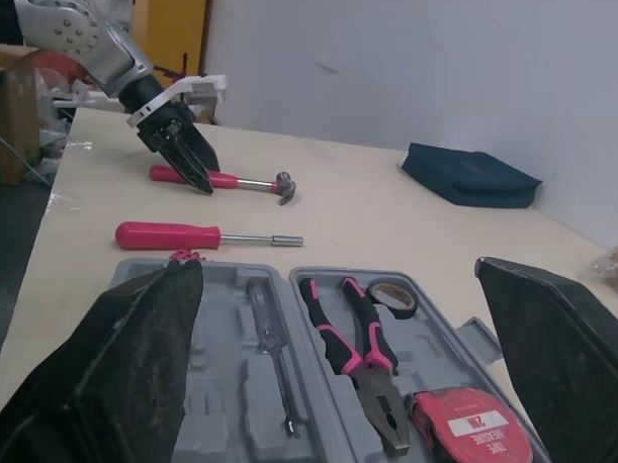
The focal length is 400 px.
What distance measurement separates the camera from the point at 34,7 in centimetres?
36.7

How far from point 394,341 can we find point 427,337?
0.03 m

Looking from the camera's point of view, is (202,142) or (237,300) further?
(202,142)

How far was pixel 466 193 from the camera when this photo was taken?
2.219 ft

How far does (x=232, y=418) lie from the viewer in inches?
8.57

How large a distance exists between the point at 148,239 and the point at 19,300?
104 millimetres

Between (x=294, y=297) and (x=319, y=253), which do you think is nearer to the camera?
(x=294, y=297)

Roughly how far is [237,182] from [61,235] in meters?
0.21

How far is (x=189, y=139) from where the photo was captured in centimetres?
47.4

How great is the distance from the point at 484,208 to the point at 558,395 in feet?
2.25

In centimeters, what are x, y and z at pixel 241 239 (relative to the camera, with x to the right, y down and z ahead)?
(-6.7, 0.8, 40.0)

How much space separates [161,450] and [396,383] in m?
0.22

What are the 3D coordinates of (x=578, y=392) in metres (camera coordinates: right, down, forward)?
(0.043, 0.026, 0.063)

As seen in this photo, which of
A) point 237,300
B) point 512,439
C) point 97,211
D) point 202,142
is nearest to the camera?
point 512,439

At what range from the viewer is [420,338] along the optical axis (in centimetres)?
31.5

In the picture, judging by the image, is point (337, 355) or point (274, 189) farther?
point (274, 189)

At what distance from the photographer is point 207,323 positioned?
10.80 inches

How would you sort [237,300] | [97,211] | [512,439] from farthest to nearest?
[97,211], [237,300], [512,439]

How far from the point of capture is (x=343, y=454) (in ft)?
0.68

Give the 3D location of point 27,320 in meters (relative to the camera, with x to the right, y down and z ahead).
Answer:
(-0.180, 0.057, 0.260)

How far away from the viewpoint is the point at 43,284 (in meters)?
0.29

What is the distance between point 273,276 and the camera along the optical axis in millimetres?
328

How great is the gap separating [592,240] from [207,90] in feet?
2.17
